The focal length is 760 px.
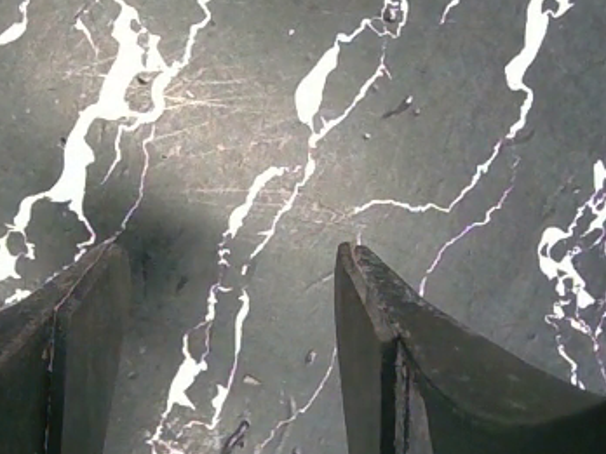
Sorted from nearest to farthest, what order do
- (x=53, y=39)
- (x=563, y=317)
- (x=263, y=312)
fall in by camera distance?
(x=53, y=39)
(x=263, y=312)
(x=563, y=317)

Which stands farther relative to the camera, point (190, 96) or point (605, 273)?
point (605, 273)

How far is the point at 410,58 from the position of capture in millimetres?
245

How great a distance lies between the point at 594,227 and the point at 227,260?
0.422 feet

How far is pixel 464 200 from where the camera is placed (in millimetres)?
254

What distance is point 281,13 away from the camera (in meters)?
0.23

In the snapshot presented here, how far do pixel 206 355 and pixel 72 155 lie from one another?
74 millimetres

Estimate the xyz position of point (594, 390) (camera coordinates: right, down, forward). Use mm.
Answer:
(101, 56, 272)

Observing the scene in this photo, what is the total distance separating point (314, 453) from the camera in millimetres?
249

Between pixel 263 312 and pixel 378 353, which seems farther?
pixel 263 312

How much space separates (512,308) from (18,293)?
0.16 metres

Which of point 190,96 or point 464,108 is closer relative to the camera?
point 190,96

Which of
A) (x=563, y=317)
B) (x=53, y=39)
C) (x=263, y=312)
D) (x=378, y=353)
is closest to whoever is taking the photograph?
(x=378, y=353)

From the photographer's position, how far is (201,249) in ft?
0.77

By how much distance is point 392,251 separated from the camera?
0.818ft

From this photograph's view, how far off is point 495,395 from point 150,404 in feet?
0.58

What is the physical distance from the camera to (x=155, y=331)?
233 millimetres

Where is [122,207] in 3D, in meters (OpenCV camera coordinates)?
(-0.055, -0.006, 0.227)

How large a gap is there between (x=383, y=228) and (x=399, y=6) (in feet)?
0.24

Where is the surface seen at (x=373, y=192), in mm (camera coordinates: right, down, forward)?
(22, -12, 246)

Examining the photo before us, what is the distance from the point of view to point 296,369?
24.5 cm

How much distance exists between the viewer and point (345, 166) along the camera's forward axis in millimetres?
243
